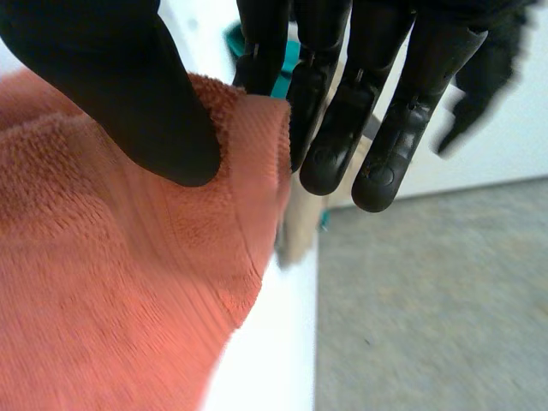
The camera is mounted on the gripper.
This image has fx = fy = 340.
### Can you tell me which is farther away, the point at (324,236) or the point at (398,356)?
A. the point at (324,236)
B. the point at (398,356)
A. the point at (324,236)

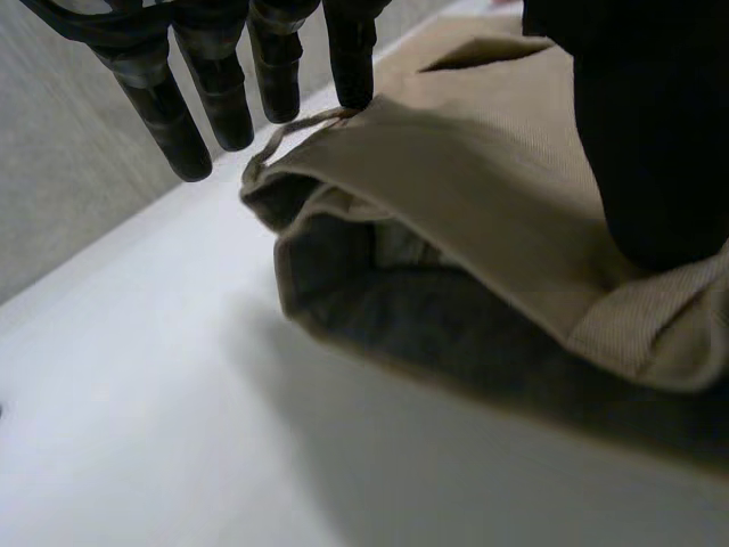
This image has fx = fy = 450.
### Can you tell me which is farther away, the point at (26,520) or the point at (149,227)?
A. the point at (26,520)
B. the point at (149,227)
B. the point at (149,227)

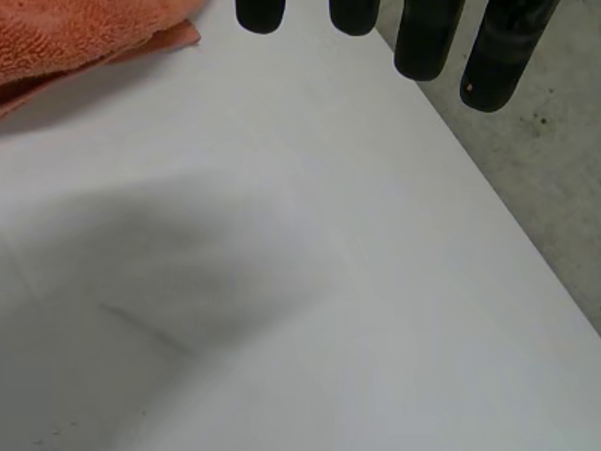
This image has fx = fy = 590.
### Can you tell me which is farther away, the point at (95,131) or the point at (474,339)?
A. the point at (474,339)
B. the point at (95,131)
A. the point at (474,339)

